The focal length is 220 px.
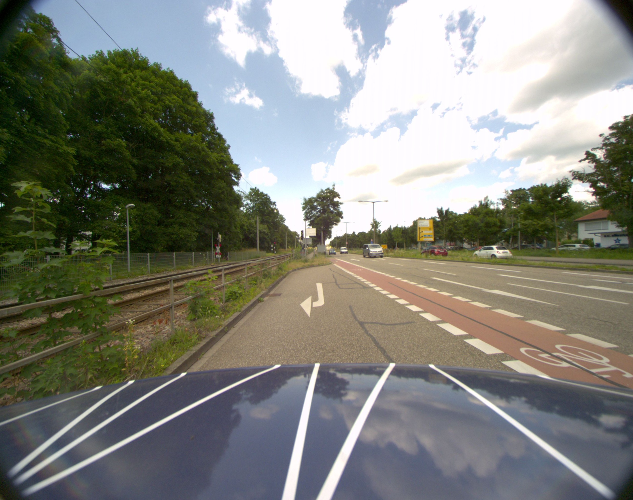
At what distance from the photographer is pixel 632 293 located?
6.49 m

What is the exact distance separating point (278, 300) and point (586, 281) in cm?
1191

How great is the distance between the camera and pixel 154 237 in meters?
19.1

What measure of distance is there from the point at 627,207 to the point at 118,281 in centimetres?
4532

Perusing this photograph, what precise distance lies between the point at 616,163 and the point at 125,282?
45243mm

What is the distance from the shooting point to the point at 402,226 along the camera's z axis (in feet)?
209

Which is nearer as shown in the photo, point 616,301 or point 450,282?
point 616,301

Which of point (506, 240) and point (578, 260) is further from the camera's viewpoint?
point (506, 240)

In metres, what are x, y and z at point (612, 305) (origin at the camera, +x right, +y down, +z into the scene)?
(7.20, 1.30, 5.42)

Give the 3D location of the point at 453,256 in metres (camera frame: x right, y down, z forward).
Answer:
(12.59, 0.41, 20.69)

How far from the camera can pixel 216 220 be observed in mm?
26495

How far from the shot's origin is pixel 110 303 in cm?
256

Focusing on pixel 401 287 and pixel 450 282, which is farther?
pixel 450 282

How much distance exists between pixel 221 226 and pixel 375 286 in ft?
75.2

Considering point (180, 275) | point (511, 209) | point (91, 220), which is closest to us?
point (180, 275)

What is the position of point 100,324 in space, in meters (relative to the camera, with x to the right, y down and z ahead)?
(-2.33, 0.77, 2.39)

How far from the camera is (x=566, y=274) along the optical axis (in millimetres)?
10296

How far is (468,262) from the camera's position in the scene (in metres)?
17.3

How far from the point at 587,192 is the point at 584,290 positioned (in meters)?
30.1

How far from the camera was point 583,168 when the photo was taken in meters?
25.3

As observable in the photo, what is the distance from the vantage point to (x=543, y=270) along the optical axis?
11927 millimetres

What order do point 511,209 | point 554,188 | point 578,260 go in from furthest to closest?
point 511,209 > point 554,188 > point 578,260

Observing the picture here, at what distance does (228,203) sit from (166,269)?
12.3 m
